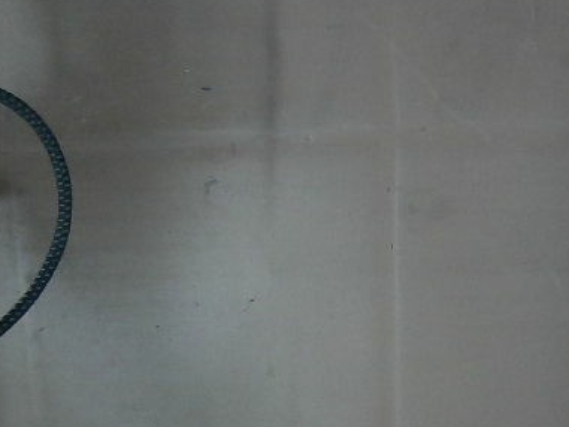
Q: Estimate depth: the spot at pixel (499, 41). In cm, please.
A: 42.4 cm
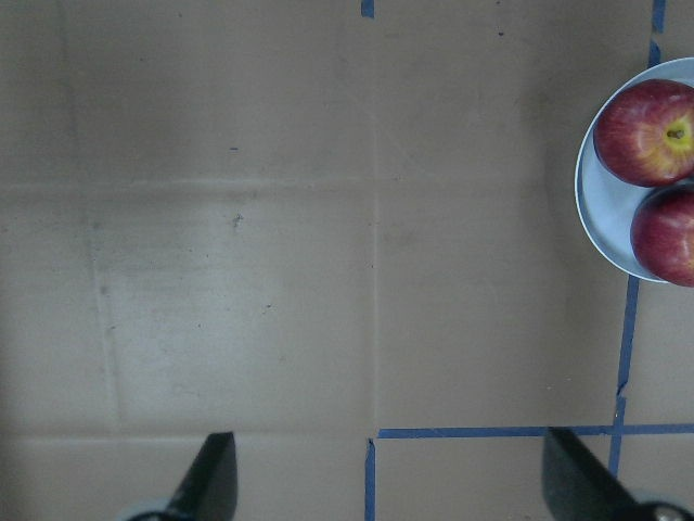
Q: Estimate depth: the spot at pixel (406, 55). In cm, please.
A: 41.2 cm
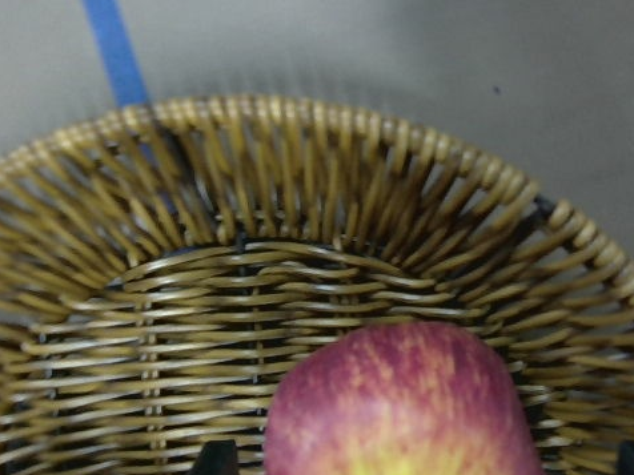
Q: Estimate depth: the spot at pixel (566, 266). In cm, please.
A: 15.3 cm
